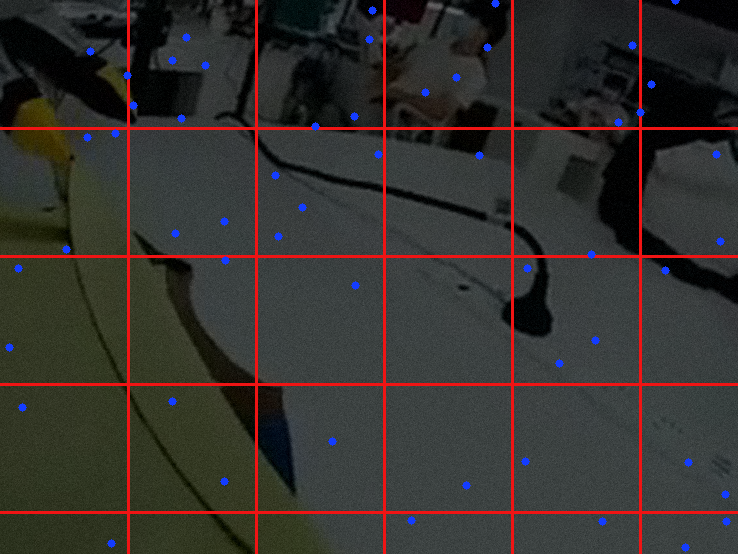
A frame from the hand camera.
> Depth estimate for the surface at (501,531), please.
0.195 meters.
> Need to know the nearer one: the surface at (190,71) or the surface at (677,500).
The surface at (677,500).
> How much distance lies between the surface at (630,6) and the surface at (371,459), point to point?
6.412 meters.
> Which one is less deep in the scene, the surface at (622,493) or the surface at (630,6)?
The surface at (622,493).
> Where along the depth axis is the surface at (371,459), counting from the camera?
0.219 meters.
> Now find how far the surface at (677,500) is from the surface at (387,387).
0.165 meters.
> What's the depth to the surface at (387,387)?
0.271 meters.
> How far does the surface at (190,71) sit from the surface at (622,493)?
2.249 meters.
